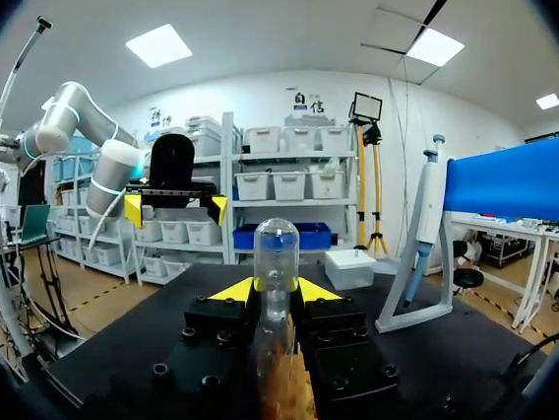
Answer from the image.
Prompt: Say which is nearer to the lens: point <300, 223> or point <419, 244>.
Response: point <419, 244>

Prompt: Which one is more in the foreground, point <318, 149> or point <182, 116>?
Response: point <318, 149>

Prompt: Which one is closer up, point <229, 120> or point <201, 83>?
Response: point <229, 120>

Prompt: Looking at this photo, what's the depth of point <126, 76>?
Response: 1.76m

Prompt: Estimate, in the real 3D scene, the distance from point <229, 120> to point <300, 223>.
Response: 1.32m

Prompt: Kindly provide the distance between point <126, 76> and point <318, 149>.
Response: 2.68m

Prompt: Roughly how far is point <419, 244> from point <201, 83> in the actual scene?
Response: 3.02m

